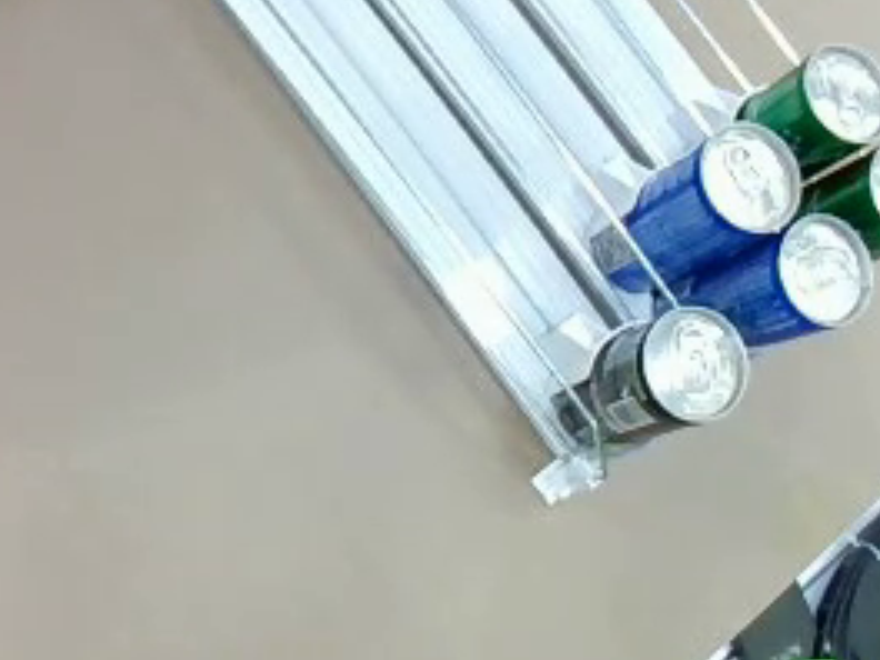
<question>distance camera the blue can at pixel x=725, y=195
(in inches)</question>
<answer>Its depth is about 20.2 in.</answer>
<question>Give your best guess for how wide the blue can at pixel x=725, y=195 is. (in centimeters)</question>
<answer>Probably around 5.0 cm.</answer>
